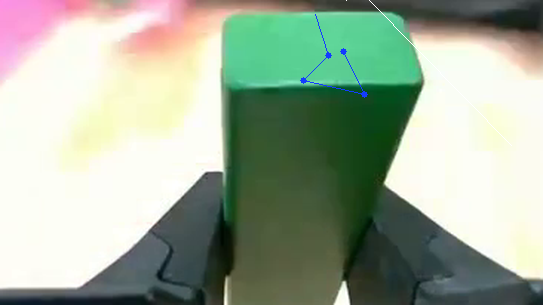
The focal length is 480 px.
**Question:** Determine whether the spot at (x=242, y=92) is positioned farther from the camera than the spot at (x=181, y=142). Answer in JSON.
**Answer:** {"answer": false}

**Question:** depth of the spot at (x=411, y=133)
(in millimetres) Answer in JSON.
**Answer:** {"answer_mm": 363}

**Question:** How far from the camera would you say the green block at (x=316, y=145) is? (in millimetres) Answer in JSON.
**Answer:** {"answer_mm": 65}

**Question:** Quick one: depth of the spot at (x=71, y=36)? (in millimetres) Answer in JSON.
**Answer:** {"answer_mm": 405}

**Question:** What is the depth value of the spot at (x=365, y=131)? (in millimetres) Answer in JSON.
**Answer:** {"answer_mm": 63}

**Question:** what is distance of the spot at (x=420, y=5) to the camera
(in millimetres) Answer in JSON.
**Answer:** {"answer_mm": 469}

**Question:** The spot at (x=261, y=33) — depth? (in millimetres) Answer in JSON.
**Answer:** {"answer_mm": 60}

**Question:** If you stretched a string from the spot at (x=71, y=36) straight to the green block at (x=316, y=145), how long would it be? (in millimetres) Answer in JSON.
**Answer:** {"answer_mm": 399}

